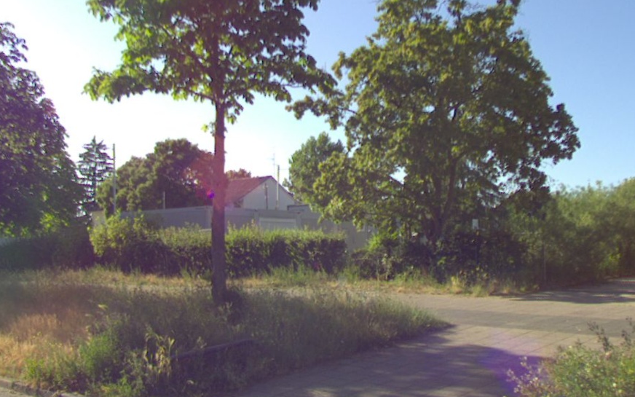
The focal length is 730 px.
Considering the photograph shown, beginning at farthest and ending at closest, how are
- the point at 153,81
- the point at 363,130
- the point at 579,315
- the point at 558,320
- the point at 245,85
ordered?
1. the point at 363,130
2. the point at 579,315
3. the point at 558,320
4. the point at 245,85
5. the point at 153,81

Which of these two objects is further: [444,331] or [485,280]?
[485,280]

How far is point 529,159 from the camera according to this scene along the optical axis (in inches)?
678

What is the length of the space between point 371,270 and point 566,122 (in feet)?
20.6

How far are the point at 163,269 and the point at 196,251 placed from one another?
175 centimetres

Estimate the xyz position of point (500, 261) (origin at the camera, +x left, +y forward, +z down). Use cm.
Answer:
(-429, 1735, 145)

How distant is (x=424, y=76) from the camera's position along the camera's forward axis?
54.3 feet

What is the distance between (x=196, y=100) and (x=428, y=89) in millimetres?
7353

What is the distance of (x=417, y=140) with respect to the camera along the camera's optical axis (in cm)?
1584

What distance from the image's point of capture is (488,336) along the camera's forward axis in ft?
34.0

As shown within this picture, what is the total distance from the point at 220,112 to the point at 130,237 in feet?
55.8

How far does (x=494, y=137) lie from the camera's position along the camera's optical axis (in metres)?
16.0

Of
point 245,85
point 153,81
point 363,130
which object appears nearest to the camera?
point 153,81

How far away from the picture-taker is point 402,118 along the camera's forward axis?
654 inches

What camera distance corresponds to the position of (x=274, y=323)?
9.26m

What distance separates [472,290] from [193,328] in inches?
342

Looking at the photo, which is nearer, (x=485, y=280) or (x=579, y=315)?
(x=579, y=315)

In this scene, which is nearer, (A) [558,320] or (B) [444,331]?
(B) [444,331]

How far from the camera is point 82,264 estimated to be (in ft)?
90.0

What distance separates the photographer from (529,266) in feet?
54.9

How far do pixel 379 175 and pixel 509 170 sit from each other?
2.97m

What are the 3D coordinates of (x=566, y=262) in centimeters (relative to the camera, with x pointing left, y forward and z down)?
(-581, 1730, 147)

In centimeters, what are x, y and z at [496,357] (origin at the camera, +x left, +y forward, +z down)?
(-216, 887, 187)
